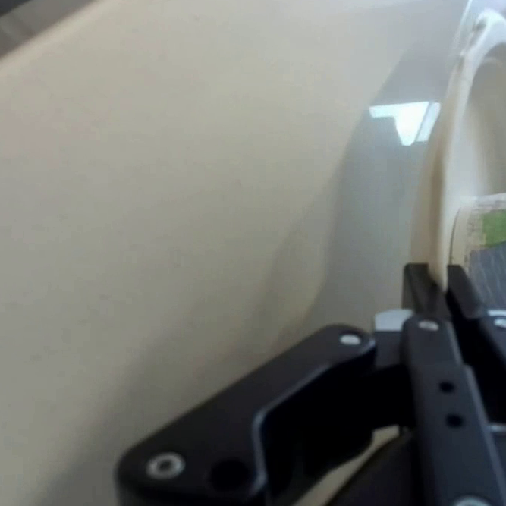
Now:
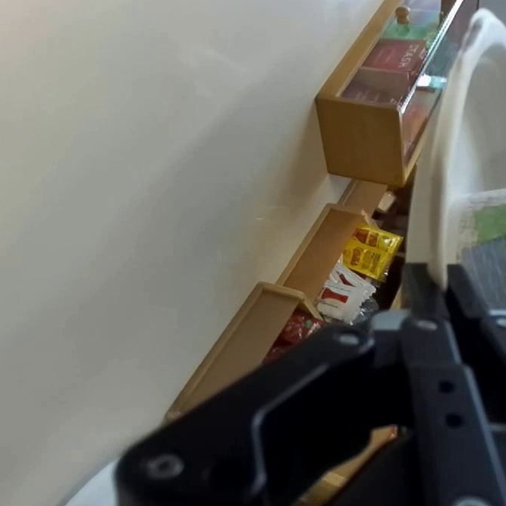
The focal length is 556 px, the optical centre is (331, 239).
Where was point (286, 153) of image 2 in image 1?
hidden
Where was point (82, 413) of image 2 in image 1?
out of view
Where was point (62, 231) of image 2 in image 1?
hidden
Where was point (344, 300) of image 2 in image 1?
out of view
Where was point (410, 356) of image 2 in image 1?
on the gripper
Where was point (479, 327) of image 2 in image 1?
on the gripper
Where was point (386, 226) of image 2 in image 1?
out of view
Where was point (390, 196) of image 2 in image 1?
out of view
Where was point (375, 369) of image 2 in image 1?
on the gripper
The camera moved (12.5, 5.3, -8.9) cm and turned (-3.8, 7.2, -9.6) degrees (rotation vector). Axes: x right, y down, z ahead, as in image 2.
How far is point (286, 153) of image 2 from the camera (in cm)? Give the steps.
In image 1: hidden, so can't triangulate
Depth by eye ≈ 55.7 cm
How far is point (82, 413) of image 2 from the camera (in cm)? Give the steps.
In image 1: out of view, so can't triangulate
Depth by eye ≈ 37.0 cm
